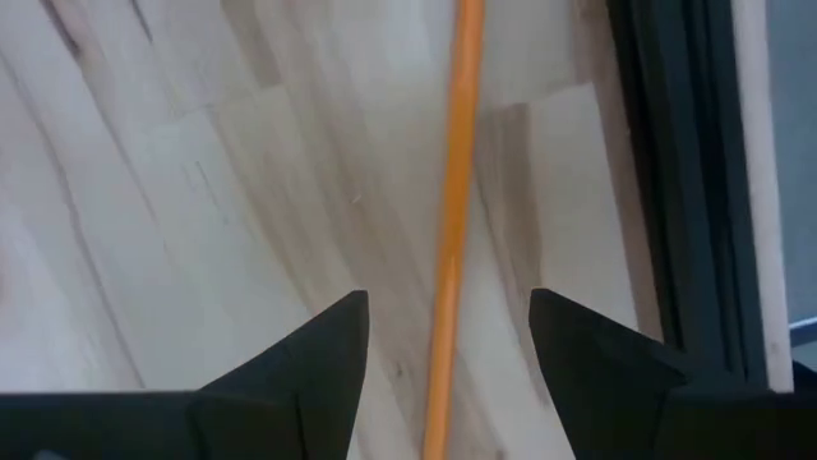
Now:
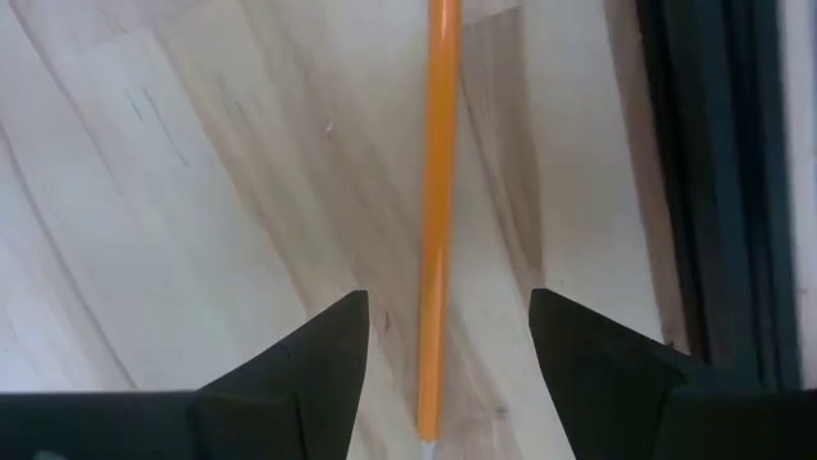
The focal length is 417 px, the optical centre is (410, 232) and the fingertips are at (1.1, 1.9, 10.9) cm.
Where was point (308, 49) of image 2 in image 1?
[343, 133]
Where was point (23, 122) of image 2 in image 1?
[86, 183]
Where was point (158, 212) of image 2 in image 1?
[196, 262]
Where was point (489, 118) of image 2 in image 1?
[497, 194]
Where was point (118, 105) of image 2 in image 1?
[171, 173]
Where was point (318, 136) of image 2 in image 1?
[346, 204]
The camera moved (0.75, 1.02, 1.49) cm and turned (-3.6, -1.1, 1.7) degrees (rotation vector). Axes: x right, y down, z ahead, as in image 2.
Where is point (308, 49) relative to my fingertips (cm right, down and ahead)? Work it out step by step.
Same point in image 1: (343, 133)
Lens distortion: small
With the camera's turn undone = (343, 133) rotated by (3.6, 1.1, -1.7) degrees = (347, 107)
Shift in y = 107 − 49 = 58 px
Pixels from centre = 107 − 232 = -125 px
Depth = (focal length × move down − pixels from centre × move ahead) ÷ shift = (417 × 1.02 − (-125) × 1.49) ÷ 58 = (425.34 − (-186.25)) ÷ 58 = 611.59 ÷ 58 = 10.5 cm
Right of the camera = (x − centre x) × depth ÷ focal length = (308 − 410) × 10.5 ÷ 417 = -2.6 cm
Down from the camera = (y − centre y) × depth ÷ focal length = (49 − 232) × 10.5 ÷ 417 = -4.6 cm
Offset = (right, down, depth) − fingertips = (-2.6, -4.6, 10.5) − (1.1, 1.9, 10.9) = (-3.7, -6.5, -0.4) cm
Between the fingers? no
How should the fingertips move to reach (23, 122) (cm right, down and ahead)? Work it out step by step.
Same point in image 1: (86, 183)
Lens distortion: small
With the camera's turn undone = (86, 183) rotated by (3.6, 1.1, -1.7) degrees = (94, 167)
Shift in x = 94 − 23 = 71 px
Pixels from centre = 94 − 410 = -316 px
Depth = (focal length × move right − pixels from centre × move ahead) ÷ shift = (417 × 0.75 − (-316) × 1.49) ÷ 71 = (312.75 − (-470.84)) ÷ 71 = 783.59 ÷ 71 = 11.0 cm
Right of the camera = (x − centre x) × depth ÷ focal length = (23 − 410) × 11.0 ÷ 417 = -10.2 cm
Down from the camera = (y − centre y) × depth ÷ focal length = (122 − 232) × 11.0 ÷ 417 = -2.9 cm
Offset = (right, down, depth) − fingertips = (-10.2, -2.9, 11.0) − (1.1, 1.9, 10.9) = (-11.3, -4.8, 0.1) cm
Between the fingers? no
